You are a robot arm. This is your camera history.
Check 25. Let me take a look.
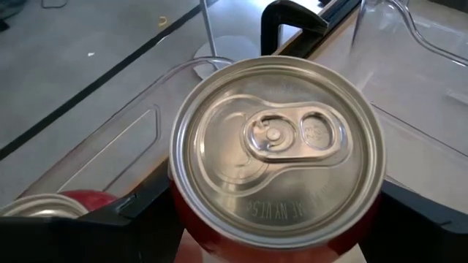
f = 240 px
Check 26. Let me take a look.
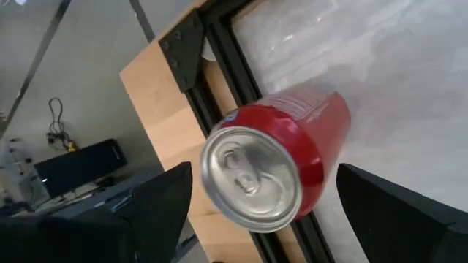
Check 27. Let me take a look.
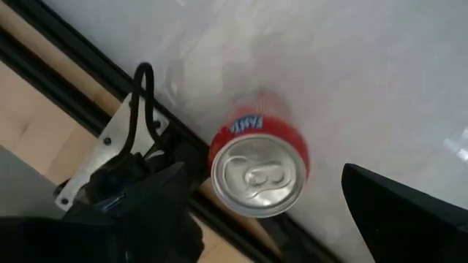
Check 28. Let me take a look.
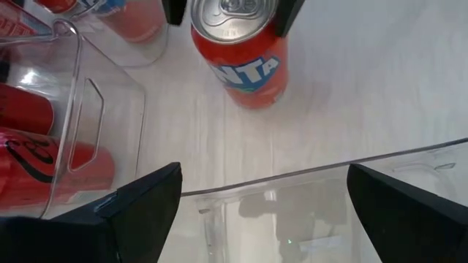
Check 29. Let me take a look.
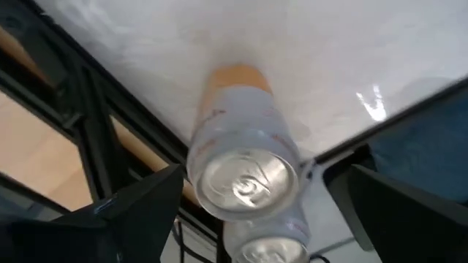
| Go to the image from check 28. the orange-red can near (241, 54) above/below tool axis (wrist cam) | up: 5.2 cm |
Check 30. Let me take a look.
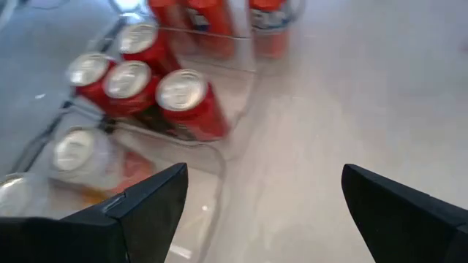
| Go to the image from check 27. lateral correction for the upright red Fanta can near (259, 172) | right: 0.4 cm |
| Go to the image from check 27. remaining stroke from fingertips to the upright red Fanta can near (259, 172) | 3.0 cm |
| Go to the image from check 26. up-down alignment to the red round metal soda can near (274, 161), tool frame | up: 0.9 cm |
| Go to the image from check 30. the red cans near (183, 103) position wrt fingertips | left: 6.6 cm; up: 0.0 cm; forward: 15.0 cm |
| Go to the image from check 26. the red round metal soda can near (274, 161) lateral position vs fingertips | right: 0.7 cm |
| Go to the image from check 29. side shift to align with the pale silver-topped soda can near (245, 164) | left: 0.5 cm |
